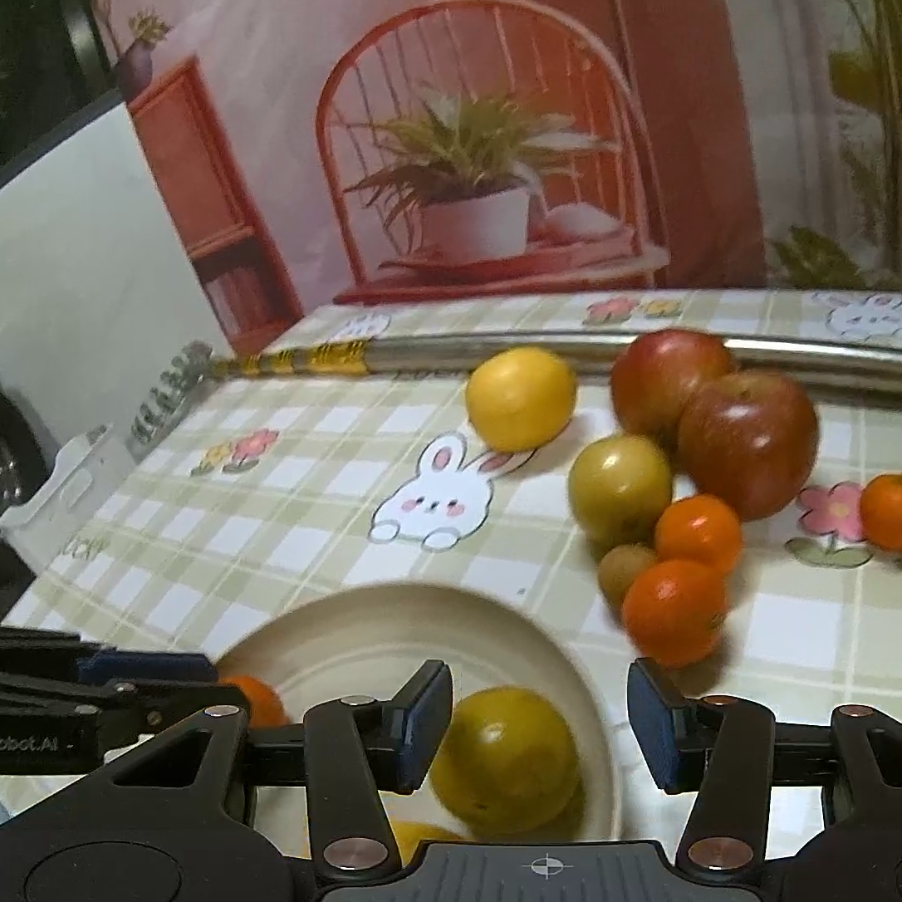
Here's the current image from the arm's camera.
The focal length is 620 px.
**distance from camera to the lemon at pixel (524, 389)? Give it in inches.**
I'd say 12.6 in.

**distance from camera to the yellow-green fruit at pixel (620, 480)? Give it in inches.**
I'd say 9.9 in.

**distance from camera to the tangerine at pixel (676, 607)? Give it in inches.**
I'd say 8.2 in.

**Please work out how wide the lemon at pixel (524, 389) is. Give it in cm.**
Around 6.2 cm, I'd say.

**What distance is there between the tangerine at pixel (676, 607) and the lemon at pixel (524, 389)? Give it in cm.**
About 15.8 cm apart.

